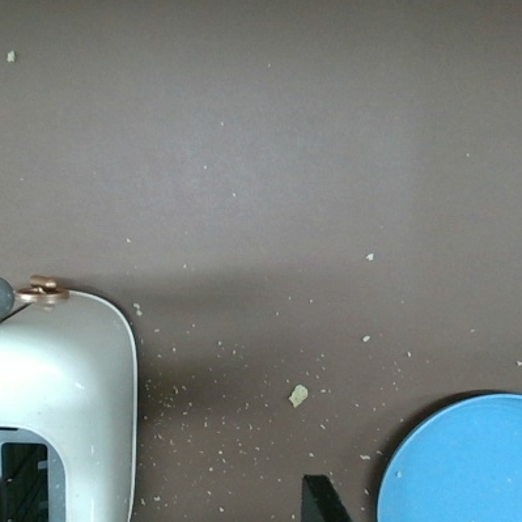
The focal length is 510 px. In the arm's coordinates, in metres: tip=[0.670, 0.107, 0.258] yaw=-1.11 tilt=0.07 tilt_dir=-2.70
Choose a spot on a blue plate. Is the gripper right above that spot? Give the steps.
Blue plate: pixel (491, 484)
Going straight down, the gripper lands at: (174, 319)
Offset right in the picture ≈ 0.280 m
Offset up in the picture ≈ -0.154 m
Picture right, in the arm's axes = (cos(yaw), sin(yaw)) = (cos(-1.11), sin(-1.11)) = (0.445, -0.896)
Picture up, in the arm's axes = (-sin(yaw), cos(yaw)) = (0.896, 0.445)
Move = offset right * picture right + offset up * picture up = 0.280 * (0.445, -0.896) + (-0.154) * (0.896, 0.445) = (-0.013, -0.319) m
Target = tip + move = (0.670, 0.107) + (-0.013, -0.319) = (0.657, -0.212) m
Distance to move = sqrt((-0.013)^2 + (-0.319)^2) = 0.319 m
Lined up (within 0.02 m)? 0.319 >= 0.02, so no
